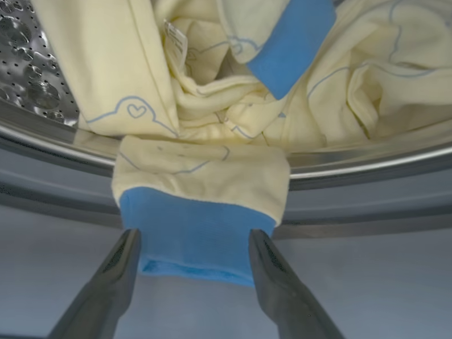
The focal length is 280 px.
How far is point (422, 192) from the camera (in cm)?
11.7
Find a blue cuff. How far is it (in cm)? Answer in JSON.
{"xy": [195, 232], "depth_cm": 13.0}
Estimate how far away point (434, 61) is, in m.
0.14
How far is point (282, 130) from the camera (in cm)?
18.5
